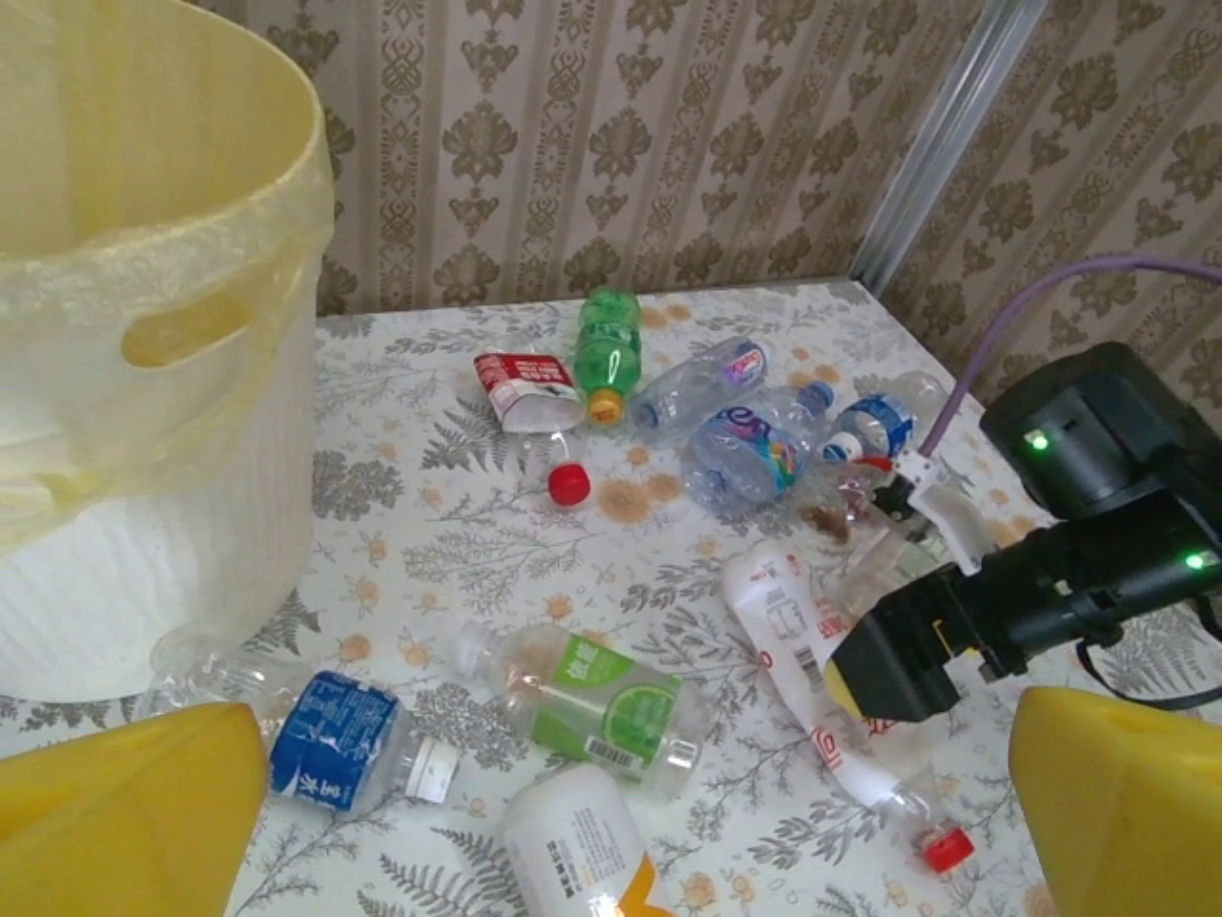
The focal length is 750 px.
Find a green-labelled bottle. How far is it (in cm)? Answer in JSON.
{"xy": [608, 342], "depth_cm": 66.4}
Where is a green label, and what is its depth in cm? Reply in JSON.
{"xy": [608, 707], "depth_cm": 42.7}
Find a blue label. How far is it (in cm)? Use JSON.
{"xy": [333, 736], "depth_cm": 37.6}
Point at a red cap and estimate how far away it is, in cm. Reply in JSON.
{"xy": [566, 482], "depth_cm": 56.5}
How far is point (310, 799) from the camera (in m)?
0.379
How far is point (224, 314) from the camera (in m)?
0.277
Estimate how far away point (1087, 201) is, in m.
0.766
